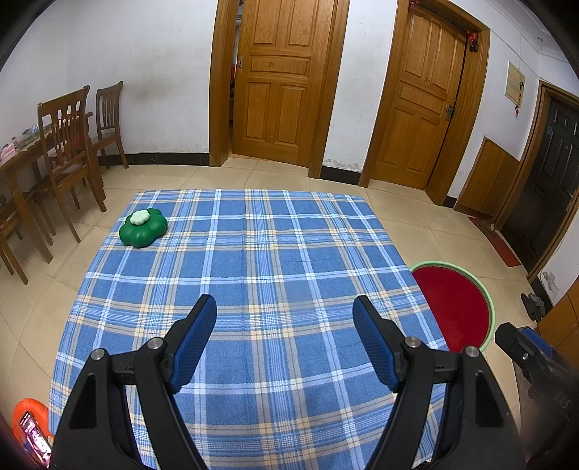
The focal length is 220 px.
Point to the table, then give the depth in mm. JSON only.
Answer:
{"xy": [253, 253], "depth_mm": 345}

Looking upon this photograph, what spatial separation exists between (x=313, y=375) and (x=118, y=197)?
73.46 inches

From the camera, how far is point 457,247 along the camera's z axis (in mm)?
1380

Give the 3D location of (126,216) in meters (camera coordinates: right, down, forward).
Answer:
(-0.338, -0.048, 0.378)

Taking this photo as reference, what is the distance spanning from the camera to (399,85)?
1.395 meters

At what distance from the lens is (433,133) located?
1.652 metres

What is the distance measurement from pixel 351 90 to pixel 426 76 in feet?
2.752

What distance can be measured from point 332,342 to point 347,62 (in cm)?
173.7

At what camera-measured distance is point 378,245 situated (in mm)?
394

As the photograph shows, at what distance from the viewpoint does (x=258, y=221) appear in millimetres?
409

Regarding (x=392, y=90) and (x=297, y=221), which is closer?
(x=297, y=221)

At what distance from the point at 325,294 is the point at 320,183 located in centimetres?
160.0

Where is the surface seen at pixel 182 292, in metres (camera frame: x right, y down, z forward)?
(-0.141, 0.073, 0.274)

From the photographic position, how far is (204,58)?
3.950 feet

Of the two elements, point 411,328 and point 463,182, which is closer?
point 411,328

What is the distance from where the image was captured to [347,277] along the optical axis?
32.7 cm

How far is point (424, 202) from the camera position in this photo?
1.850 metres

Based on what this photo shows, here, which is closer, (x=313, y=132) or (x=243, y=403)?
(x=243, y=403)
